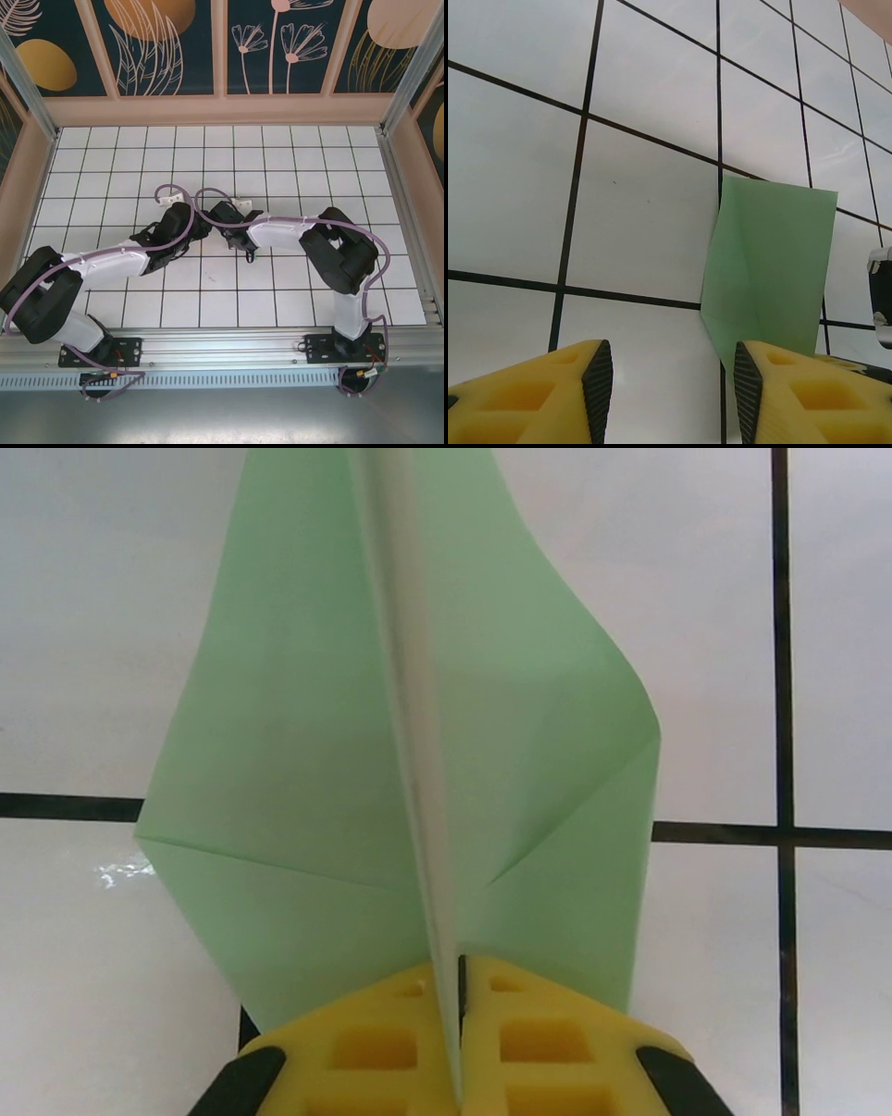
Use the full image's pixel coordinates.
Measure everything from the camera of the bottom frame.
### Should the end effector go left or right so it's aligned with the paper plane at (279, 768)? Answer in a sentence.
The answer is left.

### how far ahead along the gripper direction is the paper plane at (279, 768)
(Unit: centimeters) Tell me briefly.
Roughly 1.5 cm.

